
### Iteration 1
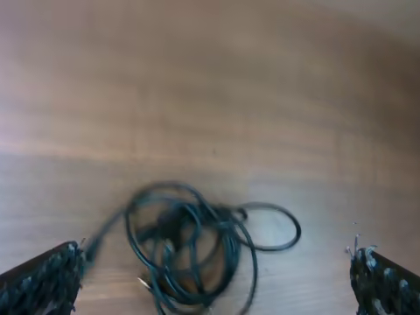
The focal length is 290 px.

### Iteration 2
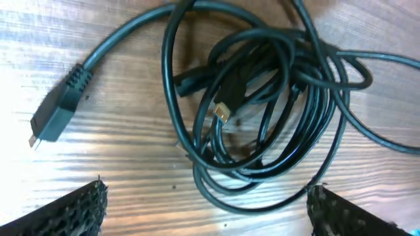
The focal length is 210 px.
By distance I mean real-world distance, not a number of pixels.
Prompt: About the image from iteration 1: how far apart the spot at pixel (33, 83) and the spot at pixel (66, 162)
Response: Approx. 9.3 cm.

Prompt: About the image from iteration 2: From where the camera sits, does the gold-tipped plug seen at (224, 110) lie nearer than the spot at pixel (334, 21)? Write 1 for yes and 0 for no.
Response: 1

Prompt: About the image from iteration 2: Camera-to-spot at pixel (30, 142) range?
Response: Approx. 12.3 cm.

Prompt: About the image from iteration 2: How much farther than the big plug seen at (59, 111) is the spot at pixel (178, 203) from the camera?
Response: Approx. 8.9 cm.

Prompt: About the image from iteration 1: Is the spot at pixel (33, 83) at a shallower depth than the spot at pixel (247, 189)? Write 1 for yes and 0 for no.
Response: 1

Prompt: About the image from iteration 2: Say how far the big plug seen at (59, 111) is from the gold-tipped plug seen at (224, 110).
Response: Approx. 8.2 cm.

